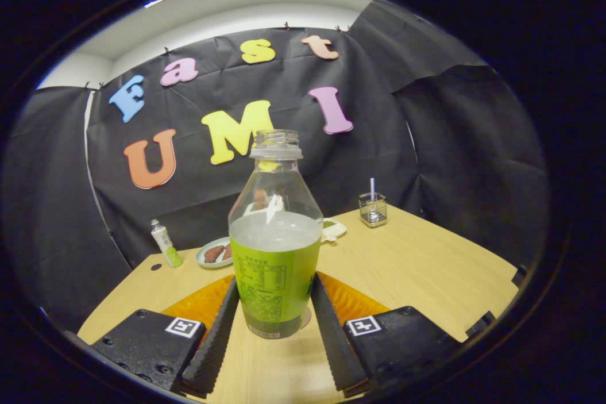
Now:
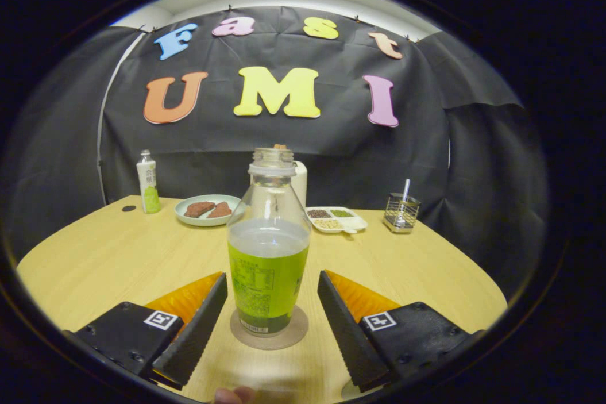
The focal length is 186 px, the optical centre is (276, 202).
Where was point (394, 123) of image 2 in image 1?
[349, 126]
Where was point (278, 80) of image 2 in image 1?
[238, 121]
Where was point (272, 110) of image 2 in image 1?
[243, 151]
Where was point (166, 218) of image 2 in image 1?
[190, 267]
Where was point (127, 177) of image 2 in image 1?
[142, 242]
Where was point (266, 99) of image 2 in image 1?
[234, 142]
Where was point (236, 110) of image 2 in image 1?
[213, 160]
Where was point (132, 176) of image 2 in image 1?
[148, 241]
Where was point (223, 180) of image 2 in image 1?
[223, 224]
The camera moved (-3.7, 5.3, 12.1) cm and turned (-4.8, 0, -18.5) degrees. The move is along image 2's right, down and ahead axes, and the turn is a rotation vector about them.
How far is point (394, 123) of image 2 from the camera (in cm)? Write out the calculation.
Match in image 1: (349, 126)
Lens distortion: too large to triangulate
Depth by eye ≈ 60.4 cm
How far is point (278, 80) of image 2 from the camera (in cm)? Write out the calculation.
Match in image 1: (238, 121)
Lens distortion: too large to triangulate
Depth by eye ≈ 59.4 cm
